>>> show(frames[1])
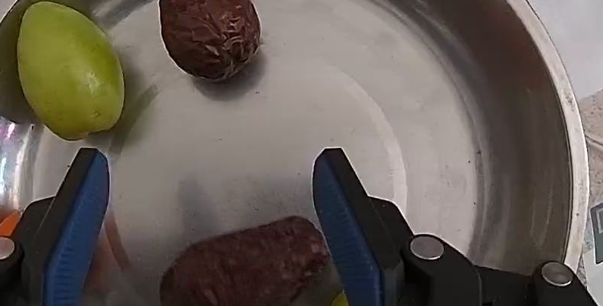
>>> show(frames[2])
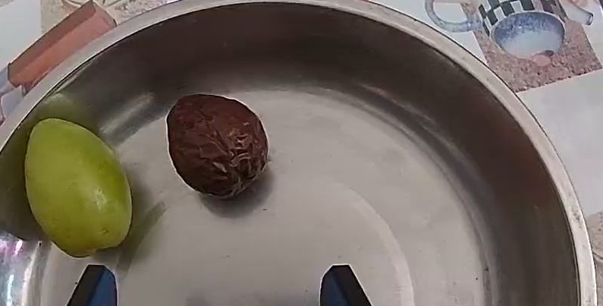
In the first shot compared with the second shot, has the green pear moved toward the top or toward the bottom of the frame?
toward the top

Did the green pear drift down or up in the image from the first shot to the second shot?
down

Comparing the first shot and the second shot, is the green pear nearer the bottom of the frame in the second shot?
yes

